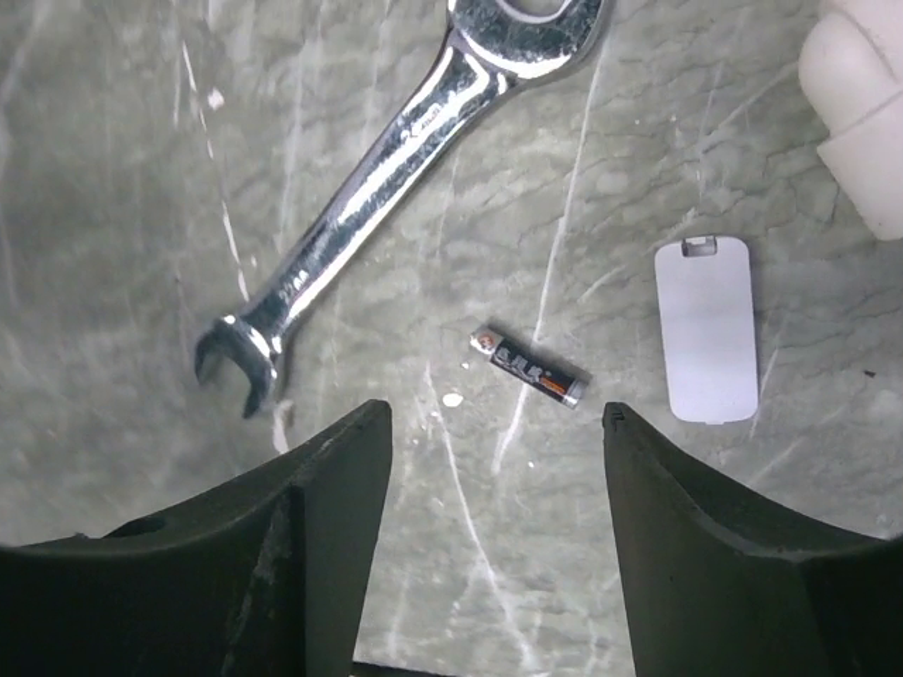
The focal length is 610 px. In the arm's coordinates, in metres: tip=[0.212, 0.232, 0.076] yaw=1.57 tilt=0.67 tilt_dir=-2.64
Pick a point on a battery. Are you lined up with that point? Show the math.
Battery: pixel (508, 356)
Spot straight below the gripper: (571, 337)
Error right in the image ≈ -0.021 m
Error up in the image ≈ -0.008 m
Image right, in the arm's axes = (cos(yaw), sin(yaw)) = (cos(1.57), sin(1.57)) = (0.001, 1.000)
Image up, in the arm's axes = (-sin(yaw), cos(yaw)) = (-1.000, 0.001)
Move = error right × image right + error up × image up = -0.021 × (0.001, 1.000) + (-0.008) × (-1.000, 0.001) = (0.008, -0.021) m
Goal = tip + move = (0.212, 0.232) + (0.008, -0.021) = (0.220, 0.211) m
Distance to move = √(0.008² + (-0.021)²) = 0.022 m
Lined up (within 0.02 m)? 0.022 ≥ 0.02, so no
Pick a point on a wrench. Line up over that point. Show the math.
Wrench: pixel (508, 50)
Spot straight below the gripper: (571, 337)
Error right in the image ≈ -0.018 m
Error up in the image ≈ 0.090 m
Image right, in the arm's axes = (cos(yaw), sin(yaw)) = (cos(1.57), sin(1.57)) = (0.001, 1.000)
Image up, in the arm's axes = (-sin(yaw), cos(yaw)) = (-1.000, 0.001)
Move = error right × image right + error up × image up = -0.018 × (0.001, 1.000) + 0.090 × (-1.000, 0.001) = (-0.090, -0.018) m
Goal = tip + move = (0.212, 0.232) + (-0.090, -0.018) = (0.122, 0.214) m
Distance to move = √((-0.090)² + (-0.018)²) = 0.092 m
Lined up already (within 0.02 m)? 0.092 ≥ 0.02, so no
